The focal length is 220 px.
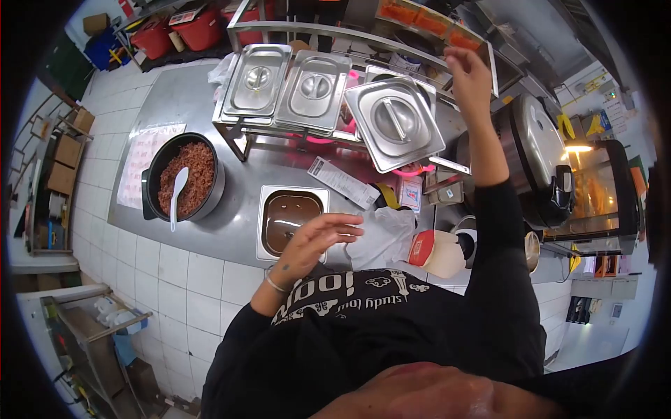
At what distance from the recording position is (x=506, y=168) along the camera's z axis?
0.248 m

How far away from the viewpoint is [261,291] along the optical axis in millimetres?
332

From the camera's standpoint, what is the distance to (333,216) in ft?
1.016

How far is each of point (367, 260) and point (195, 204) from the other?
0.484 m

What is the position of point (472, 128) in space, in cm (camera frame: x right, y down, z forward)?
(20.3, -12.7, 25.0)

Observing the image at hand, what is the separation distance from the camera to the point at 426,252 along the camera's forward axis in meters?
0.487

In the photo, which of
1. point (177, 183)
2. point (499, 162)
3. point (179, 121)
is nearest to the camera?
point (499, 162)

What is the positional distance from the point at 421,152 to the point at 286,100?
0.907 ft

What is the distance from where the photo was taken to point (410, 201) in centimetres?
60.8

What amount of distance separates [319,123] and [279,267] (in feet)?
0.833

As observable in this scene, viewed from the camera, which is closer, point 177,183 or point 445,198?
point 177,183

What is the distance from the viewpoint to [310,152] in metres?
0.703

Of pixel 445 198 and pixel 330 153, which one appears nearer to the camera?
pixel 445 198

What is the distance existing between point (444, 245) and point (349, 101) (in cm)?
45.3

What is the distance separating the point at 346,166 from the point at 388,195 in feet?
0.653

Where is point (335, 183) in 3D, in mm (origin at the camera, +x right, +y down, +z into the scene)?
(1, -82, 584)

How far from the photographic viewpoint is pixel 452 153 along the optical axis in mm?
658

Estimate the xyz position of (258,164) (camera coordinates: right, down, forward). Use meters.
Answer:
(-0.227, -0.147, 0.594)

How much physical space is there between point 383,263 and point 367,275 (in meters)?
0.280

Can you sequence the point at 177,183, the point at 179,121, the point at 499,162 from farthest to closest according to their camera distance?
the point at 179,121 → the point at 177,183 → the point at 499,162

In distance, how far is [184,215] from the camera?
44.9 cm

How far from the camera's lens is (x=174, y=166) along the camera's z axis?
49.2 cm

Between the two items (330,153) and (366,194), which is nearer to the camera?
(366,194)
